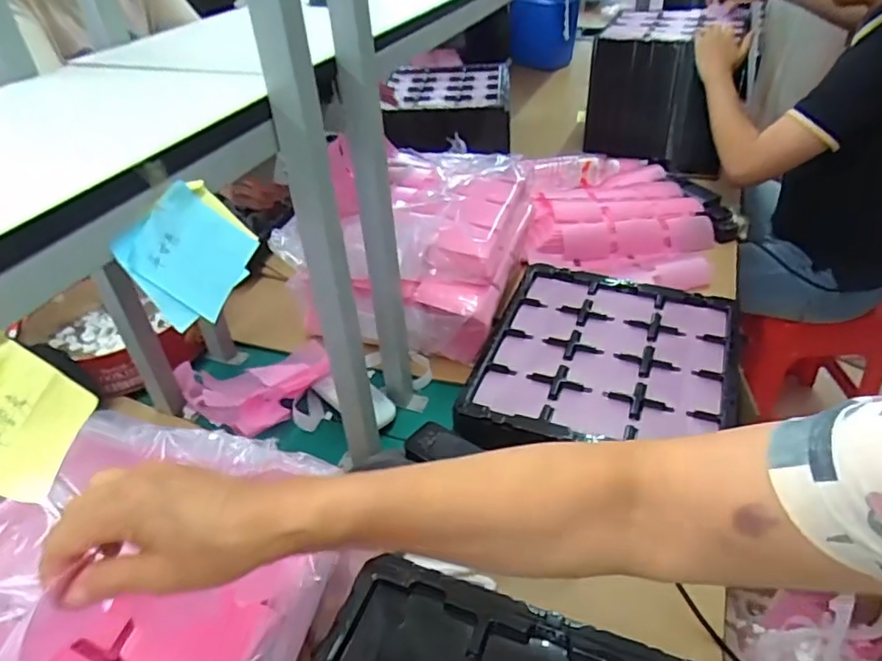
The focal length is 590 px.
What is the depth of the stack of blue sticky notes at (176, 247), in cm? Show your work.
Edge pixels: (125, 230), (215, 322)
Actual size ≈ 9.4 cm
Size in the image = √((215 - 125)² + (322 - 230)²) = 129 px
Distance from the camera = focal length · actual size / size in the image = 590 · 9.4 / 129 = 43.0 cm
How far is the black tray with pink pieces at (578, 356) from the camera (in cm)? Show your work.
Edge pixels: (455, 400), (739, 398)
Actual size ≈ 40.7 cm
Size in the image = √((739 - 455)² + (400 - 398)²) = 284 px
Distance from the camera = focal length · actual size / size in the image = 590 · 40.7 / 284 = 84.6 cm
